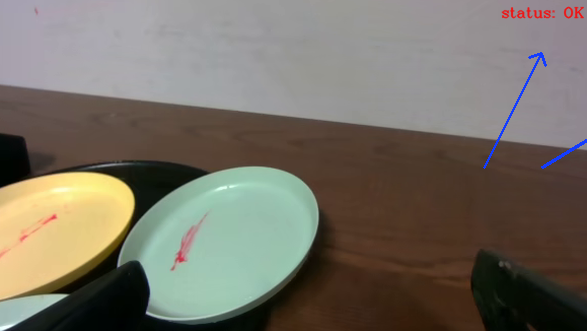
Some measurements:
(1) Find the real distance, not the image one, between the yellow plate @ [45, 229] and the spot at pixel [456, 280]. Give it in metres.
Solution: 0.421 m
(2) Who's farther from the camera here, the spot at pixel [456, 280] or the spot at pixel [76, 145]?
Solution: the spot at pixel [76, 145]
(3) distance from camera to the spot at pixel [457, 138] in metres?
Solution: 0.578 m
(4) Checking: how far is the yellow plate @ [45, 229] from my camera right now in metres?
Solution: 0.349 m
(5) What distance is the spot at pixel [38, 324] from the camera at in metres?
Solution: 0.063 m
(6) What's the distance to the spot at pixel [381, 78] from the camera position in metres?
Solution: 0.564 m
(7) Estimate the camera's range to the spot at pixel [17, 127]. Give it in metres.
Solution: 0.576 m
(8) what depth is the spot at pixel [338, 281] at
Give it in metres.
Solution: 0.306 m
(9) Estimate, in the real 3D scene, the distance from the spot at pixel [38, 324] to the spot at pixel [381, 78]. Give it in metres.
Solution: 0.569 m
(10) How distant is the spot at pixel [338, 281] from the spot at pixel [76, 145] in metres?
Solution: 0.466 m
